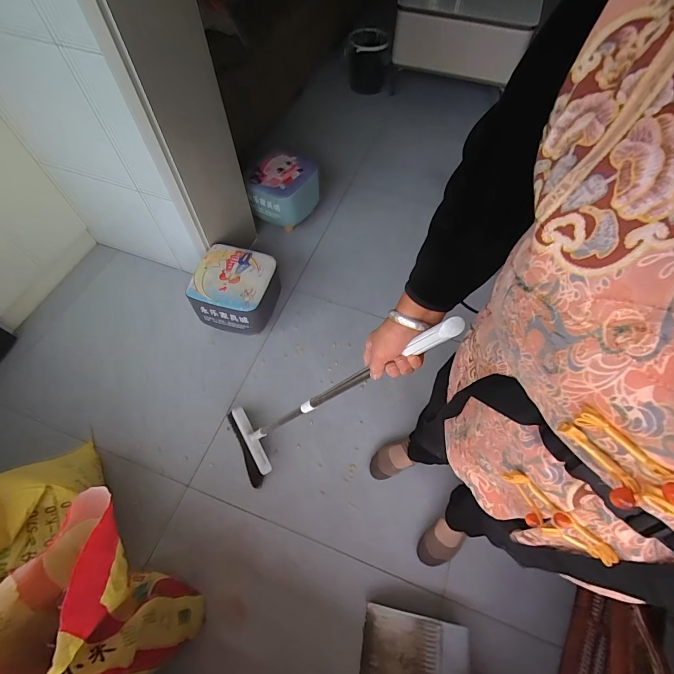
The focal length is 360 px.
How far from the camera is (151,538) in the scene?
3.491ft

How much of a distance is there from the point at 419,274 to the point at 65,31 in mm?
921

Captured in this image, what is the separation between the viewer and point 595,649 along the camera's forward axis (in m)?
0.681

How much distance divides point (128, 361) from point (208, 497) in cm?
60.3

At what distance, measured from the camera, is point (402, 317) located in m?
0.468

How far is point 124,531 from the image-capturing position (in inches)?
41.63

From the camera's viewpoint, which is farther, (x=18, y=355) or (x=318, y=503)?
(x=18, y=355)

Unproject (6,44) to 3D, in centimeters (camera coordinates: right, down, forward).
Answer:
(-77.2, -68.1, 84.0)

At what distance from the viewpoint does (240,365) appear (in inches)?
50.72

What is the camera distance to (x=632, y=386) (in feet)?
0.528

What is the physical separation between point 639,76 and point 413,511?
1087 millimetres

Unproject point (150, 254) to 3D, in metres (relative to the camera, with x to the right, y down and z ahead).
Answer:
(-0.750, -0.333, 1.446)

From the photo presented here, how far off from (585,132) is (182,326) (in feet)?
4.461

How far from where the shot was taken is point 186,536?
1.069 metres

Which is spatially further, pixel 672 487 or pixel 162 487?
pixel 162 487

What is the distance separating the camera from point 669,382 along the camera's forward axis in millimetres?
149

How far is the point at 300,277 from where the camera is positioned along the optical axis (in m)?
1.473

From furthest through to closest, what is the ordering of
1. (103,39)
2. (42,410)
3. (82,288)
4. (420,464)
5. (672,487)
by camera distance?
(82,288) > (42,410) > (420,464) > (103,39) > (672,487)

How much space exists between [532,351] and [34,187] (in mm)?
1613

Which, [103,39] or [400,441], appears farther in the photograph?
[400,441]

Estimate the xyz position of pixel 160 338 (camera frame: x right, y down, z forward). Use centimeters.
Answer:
(-66.5, 0.4, 135.2)

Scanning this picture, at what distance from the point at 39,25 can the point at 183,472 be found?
1151mm

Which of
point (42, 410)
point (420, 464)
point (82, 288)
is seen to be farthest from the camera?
point (82, 288)
